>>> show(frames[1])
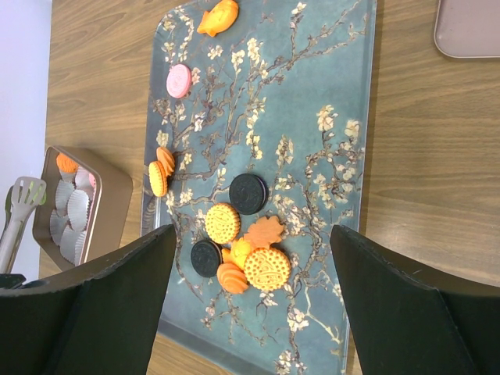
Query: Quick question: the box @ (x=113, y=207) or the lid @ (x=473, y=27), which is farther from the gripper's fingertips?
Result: box
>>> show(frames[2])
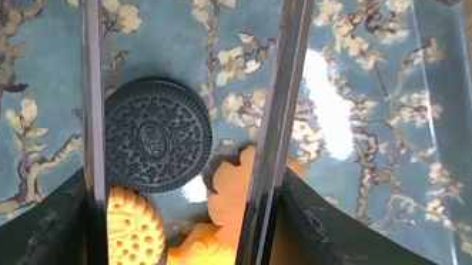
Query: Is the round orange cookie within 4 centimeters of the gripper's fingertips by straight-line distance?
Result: no
